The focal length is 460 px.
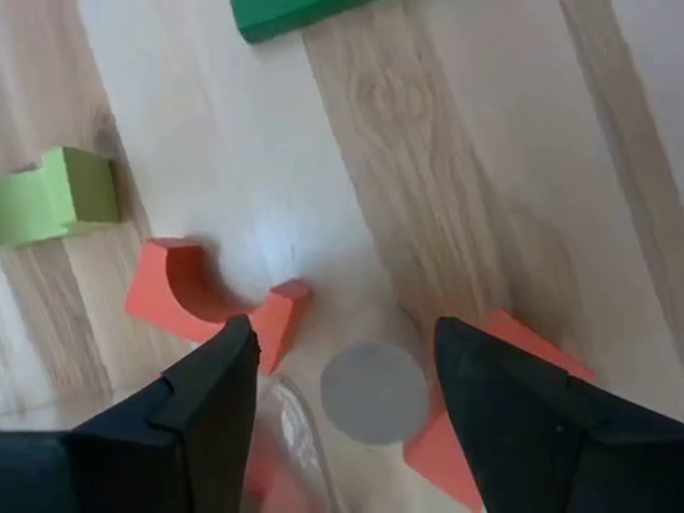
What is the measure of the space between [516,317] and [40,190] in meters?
0.18

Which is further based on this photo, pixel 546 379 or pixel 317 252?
pixel 317 252

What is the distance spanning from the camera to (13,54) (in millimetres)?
178

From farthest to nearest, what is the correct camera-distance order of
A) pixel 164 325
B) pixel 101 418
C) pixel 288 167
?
1. pixel 288 167
2. pixel 164 325
3. pixel 101 418

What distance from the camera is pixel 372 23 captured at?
0.17m

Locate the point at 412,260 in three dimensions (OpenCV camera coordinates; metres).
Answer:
(0.025, 0.001, 0.173)

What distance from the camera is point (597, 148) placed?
0.538 feet

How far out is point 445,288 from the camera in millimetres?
173

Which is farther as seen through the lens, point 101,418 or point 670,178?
point 670,178

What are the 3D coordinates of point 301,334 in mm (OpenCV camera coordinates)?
(-16, 30, 179)

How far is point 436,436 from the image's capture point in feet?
0.49

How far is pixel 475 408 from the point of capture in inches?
3.47

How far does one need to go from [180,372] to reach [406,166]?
0.393 ft

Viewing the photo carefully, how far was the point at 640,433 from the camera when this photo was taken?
5.9 centimetres

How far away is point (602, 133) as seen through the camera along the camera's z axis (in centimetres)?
16.3

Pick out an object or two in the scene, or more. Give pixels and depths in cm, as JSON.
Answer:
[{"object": "grey-topped cylinder", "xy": [374, 392], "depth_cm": 12.4}, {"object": "orange arch", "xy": [217, 302], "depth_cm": 17.4}]

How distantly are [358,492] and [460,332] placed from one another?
0.12 m

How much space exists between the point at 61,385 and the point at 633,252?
0.758 ft
